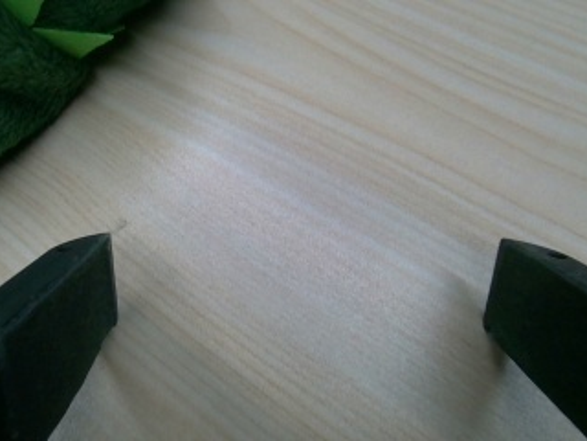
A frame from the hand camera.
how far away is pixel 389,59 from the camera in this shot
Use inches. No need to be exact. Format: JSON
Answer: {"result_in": 6}
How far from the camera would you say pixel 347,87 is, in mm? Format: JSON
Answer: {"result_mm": 133}
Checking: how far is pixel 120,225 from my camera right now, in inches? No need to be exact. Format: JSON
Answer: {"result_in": 4}
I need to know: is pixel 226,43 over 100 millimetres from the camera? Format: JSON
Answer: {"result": true}
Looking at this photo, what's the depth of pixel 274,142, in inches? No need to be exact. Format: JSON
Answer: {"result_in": 5}
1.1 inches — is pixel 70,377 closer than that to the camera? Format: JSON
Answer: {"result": false}
